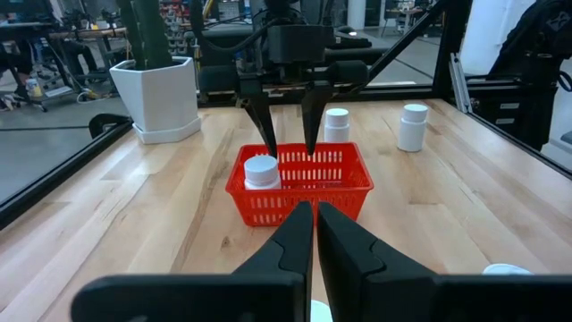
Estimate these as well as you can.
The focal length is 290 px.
Looking through the camera, the surface at 417,99 is about 0.750 meters away.
From where the picture was taken, the surface at 63,195 is about 0.411 meters away.
The camera is separated from the surface at 481,190 by 0.389 meters.
A string stretched from the surface at 15,122 to the surface at 481,190 would measure 3.903 meters.
Between the surface at 15,122 and the surface at 160,12, the one closer to the camera is the surface at 160,12.
Between the surface at 389,55 and the surface at 74,138, the lens is nearest to the surface at 389,55.
The surface at 417,99 and the surface at 63,195 sit about 0.770 meters from each other.
From the surface at 74,138 to the surface at 160,12 it is 2.612 meters.
